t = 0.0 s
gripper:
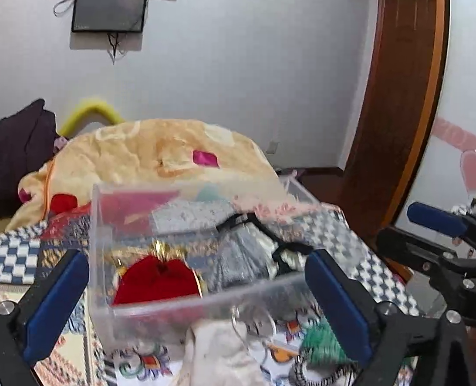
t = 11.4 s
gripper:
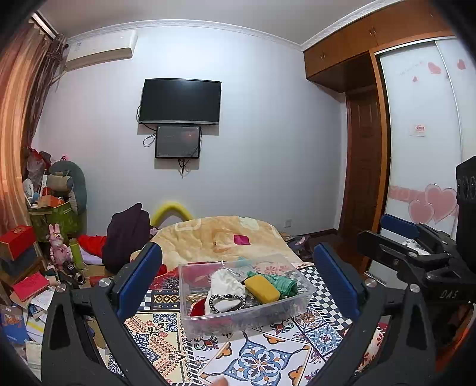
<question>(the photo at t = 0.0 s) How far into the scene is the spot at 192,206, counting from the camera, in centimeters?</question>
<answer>32.0 cm</answer>
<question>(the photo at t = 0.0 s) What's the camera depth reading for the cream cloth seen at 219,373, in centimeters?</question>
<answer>16.5 cm</answer>
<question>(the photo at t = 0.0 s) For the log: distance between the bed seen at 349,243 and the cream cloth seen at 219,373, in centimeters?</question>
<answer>18.4 cm</answer>
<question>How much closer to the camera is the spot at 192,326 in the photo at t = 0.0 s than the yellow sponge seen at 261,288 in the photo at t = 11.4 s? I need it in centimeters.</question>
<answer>10.2 cm</answer>
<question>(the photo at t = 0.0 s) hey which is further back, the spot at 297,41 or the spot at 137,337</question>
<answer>the spot at 297,41</answer>
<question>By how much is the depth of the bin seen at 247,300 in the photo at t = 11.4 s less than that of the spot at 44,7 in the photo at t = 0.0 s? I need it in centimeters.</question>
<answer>58.5 cm</answer>
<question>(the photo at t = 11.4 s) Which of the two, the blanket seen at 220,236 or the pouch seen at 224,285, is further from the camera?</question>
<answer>the blanket</answer>
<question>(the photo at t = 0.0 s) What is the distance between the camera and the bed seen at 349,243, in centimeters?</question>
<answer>26.9 cm</answer>
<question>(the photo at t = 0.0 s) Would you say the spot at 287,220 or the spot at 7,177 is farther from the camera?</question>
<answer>the spot at 7,177</answer>
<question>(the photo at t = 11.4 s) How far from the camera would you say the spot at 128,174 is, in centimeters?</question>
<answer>144.4 cm</answer>
